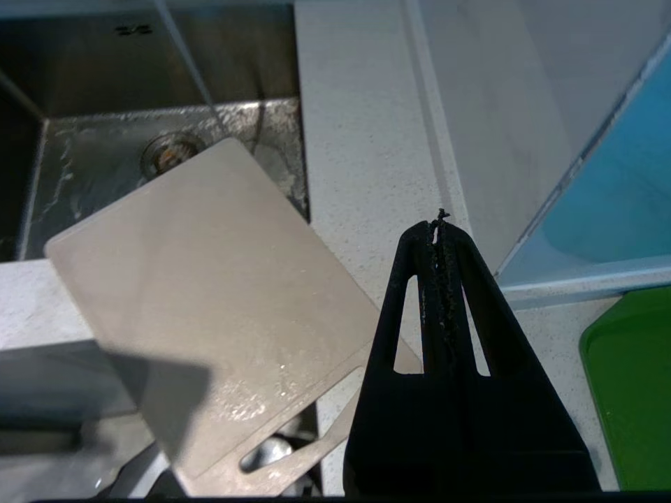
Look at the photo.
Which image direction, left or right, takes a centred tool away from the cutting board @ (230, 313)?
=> Right
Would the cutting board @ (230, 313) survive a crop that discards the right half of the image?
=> Yes
